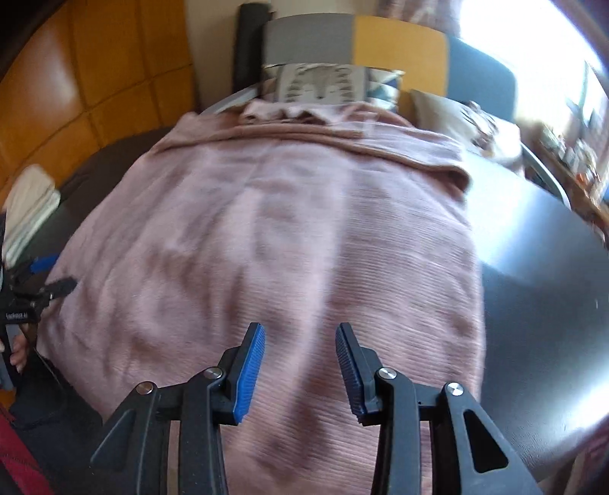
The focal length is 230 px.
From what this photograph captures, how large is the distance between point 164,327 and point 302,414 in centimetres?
10.9

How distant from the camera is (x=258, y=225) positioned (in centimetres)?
19.1

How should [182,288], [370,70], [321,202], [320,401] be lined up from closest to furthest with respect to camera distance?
1. [320,401]
2. [182,288]
3. [321,202]
4. [370,70]

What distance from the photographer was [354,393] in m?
0.074

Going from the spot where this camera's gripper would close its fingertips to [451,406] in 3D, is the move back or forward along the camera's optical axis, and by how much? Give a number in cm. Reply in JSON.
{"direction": "back", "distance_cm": 7.4}

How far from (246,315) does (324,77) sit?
886 millimetres

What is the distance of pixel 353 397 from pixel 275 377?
6.8 cm

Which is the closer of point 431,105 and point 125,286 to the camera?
point 125,286

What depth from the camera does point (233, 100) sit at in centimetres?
63.2

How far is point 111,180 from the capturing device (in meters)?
0.328

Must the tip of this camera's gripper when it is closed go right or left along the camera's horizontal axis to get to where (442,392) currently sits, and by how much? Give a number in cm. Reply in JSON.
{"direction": "right", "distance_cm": 5.0}

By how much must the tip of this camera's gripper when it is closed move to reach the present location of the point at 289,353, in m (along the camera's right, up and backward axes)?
(-0.008, -0.017, -0.008)

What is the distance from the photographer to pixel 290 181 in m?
0.231

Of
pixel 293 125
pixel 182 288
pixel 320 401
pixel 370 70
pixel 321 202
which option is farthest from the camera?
pixel 370 70

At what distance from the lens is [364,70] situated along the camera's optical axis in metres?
0.605

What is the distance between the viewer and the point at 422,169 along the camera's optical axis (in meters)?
0.254

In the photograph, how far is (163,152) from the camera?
0.327m

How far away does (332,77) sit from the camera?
25.19 inches

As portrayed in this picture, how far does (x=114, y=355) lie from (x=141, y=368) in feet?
0.106

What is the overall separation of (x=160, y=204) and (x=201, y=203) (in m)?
0.059

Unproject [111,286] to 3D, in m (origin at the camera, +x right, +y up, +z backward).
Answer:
(-0.169, -0.018, -0.161)

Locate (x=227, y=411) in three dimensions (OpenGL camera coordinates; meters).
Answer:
(-0.023, -0.046, -0.061)

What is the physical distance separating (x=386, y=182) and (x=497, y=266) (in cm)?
15.9

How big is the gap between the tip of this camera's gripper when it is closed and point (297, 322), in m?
0.018

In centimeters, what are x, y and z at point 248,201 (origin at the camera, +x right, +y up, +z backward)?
(-4.7, 6.1, -21.0)

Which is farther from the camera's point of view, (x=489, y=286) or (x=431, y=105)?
(x=431, y=105)

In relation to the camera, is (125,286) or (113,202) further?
(113,202)
